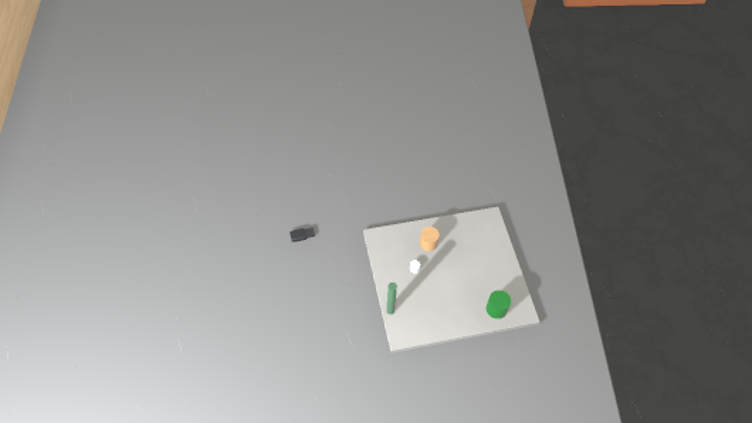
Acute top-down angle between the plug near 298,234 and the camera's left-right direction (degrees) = 15
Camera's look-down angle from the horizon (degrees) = 58
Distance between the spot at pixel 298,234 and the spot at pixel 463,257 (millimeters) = 216
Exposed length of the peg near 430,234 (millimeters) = 23
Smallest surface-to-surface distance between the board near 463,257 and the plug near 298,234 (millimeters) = 63
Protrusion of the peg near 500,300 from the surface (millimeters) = 25
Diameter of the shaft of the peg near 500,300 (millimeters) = 26
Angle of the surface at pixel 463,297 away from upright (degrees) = 90
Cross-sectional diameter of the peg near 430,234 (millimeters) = 24
